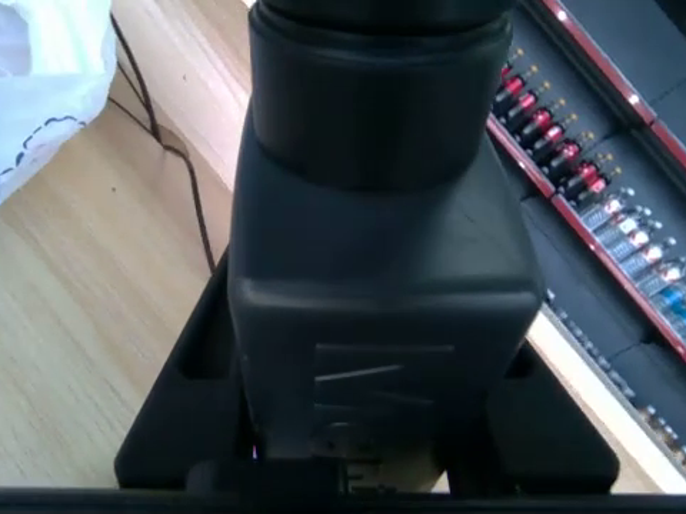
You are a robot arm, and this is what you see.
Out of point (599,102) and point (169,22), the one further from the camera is point (599,102).
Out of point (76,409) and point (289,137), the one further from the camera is point (76,409).
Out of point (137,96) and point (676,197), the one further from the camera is point (676,197).
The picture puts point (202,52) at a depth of 46 cm.
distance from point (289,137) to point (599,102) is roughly 192 cm
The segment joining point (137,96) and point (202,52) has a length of 8 cm.
